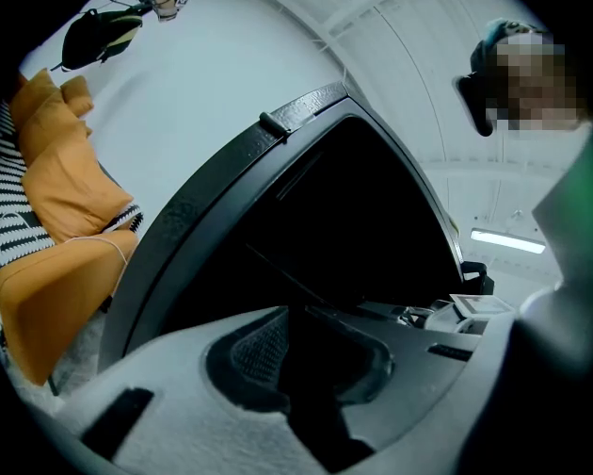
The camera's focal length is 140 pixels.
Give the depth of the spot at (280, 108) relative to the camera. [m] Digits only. 0.070
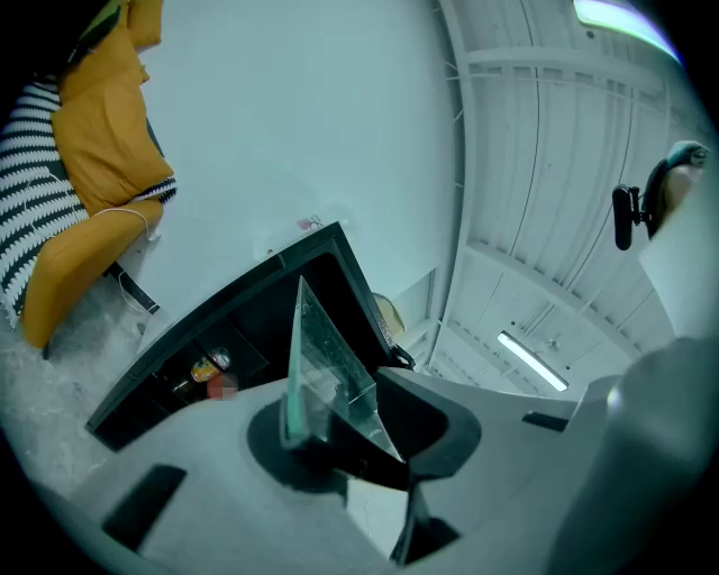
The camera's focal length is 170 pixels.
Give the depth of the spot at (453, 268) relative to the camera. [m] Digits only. 2.363
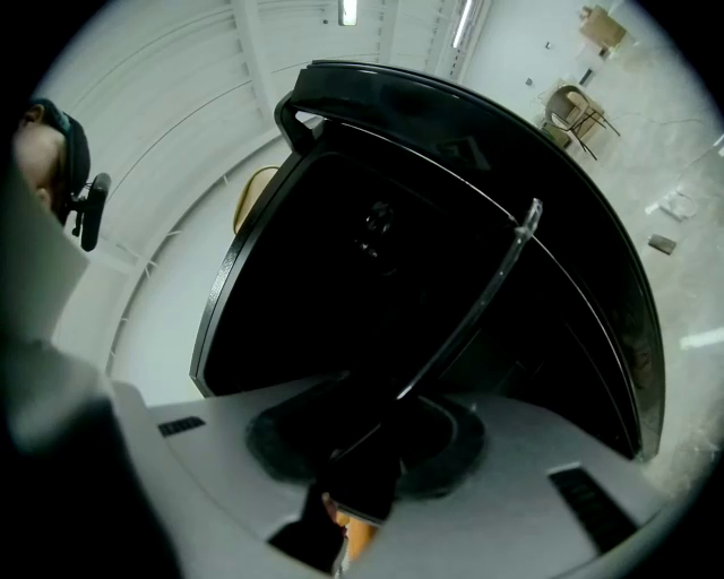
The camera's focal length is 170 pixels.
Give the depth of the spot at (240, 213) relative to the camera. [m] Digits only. 0.157
